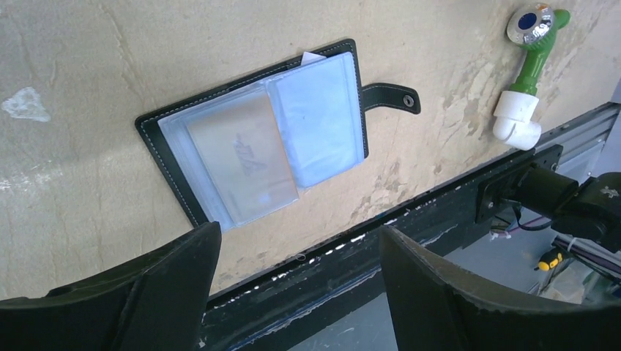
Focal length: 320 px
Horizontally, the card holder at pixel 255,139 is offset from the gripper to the left.
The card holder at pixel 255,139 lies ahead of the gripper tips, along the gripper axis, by 0.082m.
